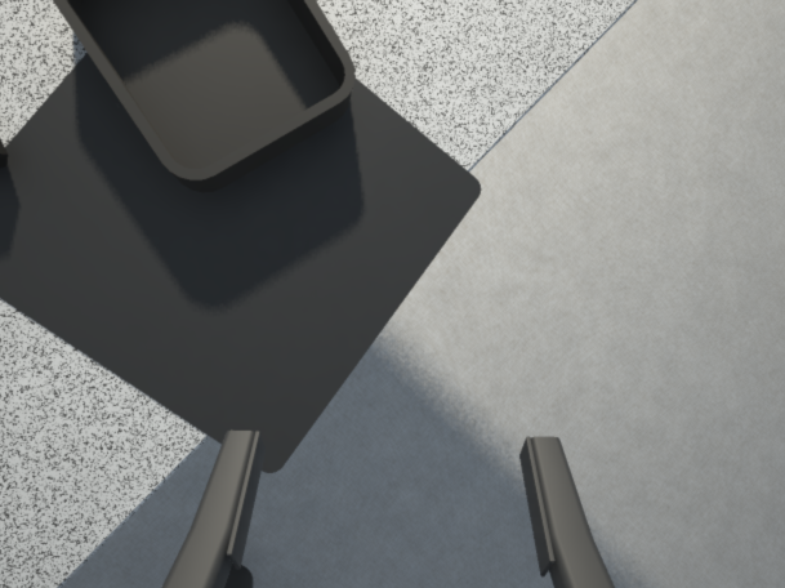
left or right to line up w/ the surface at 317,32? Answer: left
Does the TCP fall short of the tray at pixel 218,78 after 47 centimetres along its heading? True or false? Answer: false
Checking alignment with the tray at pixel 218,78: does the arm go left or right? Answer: left
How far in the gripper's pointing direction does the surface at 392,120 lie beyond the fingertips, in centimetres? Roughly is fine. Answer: about 28 centimetres
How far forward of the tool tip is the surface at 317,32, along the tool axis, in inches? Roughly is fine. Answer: about 12 inches
